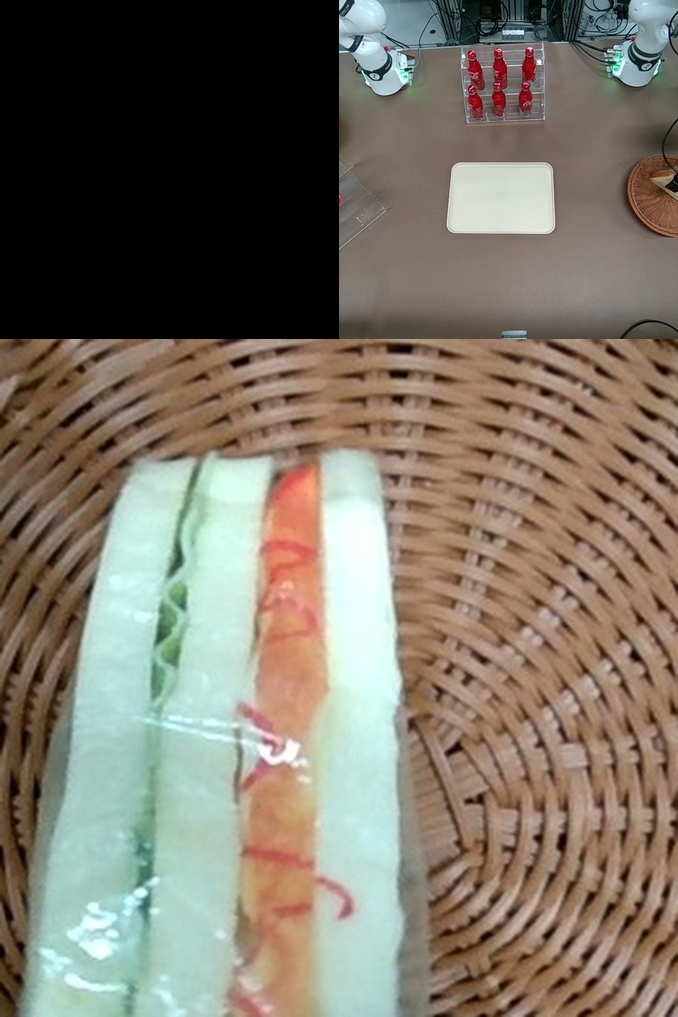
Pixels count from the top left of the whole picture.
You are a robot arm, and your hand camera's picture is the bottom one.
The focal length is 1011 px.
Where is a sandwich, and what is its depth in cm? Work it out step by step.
Position in the image: (222, 912)
Endpoints: (31, 899), (410, 903)
Apparent span = sqrt((410 - 31)^2 + (903 - 899)^2) = 379 px
Real span ≈ 5.2 cm
Depth = focal length * real span / apparent span = 1011 * 5.2 / 379 = 13.9 cm
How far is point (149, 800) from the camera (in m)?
0.142
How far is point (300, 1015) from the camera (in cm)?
13.1
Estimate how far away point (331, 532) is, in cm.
16.1
